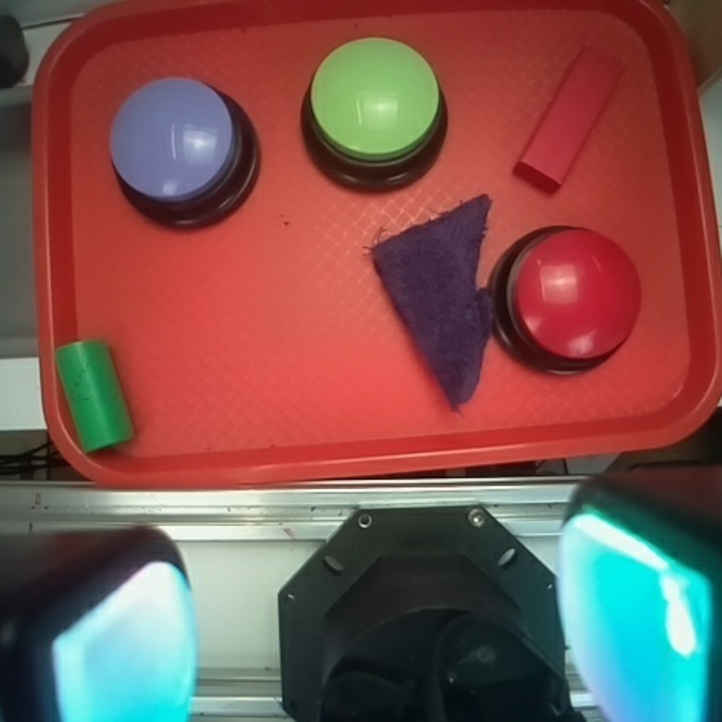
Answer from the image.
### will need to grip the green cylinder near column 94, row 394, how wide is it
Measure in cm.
About 2.9 centimeters

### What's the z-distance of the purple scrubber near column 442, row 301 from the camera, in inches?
About 11.4 inches

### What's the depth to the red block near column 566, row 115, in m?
About 0.305 meters

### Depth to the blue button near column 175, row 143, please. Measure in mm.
About 273 millimeters

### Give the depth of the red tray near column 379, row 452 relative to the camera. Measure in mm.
About 296 millimeters

